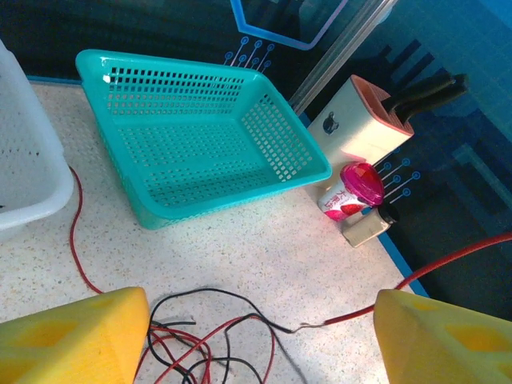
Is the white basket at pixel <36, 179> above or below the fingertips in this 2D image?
above
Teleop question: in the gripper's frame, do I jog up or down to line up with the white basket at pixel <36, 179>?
down
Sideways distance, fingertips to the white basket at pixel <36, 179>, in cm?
left by 21.9 cm
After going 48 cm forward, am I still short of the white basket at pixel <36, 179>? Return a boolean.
false
